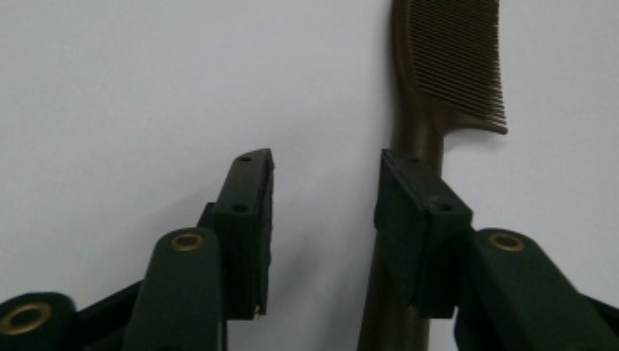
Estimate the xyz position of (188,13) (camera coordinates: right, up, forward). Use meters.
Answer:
(-0.050, 0.067, 0.159)

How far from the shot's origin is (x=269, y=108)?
0.479ft

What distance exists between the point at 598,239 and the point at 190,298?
15.2 centimetres

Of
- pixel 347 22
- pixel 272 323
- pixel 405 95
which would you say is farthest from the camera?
pixel 347 22

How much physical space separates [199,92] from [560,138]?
0.481ft

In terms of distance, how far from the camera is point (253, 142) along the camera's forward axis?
0.139 m

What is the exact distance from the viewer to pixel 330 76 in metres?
0.157

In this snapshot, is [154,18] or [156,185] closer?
[156,185]

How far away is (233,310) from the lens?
81mm

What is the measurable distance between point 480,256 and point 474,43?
0.434 ft

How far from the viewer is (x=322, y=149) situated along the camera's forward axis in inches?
5.60

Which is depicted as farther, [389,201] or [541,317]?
[389,201]

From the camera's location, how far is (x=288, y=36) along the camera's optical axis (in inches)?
6.39

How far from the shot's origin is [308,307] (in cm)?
11.8

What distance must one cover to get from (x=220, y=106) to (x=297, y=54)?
4.0 centimetres

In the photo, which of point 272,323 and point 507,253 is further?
point 272,323

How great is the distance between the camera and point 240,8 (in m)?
0.165

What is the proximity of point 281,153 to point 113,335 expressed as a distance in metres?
0.086

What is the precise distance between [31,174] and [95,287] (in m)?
0.044

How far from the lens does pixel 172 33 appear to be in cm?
15.4

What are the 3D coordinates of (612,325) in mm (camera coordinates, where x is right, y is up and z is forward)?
(51, -25, 66)

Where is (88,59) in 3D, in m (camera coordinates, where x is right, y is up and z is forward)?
(-0.083, 0.043, 0.142)

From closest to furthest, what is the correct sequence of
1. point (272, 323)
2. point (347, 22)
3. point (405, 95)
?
1. point (272, 323)
2. point (405, 95)
3. point (347, 22)
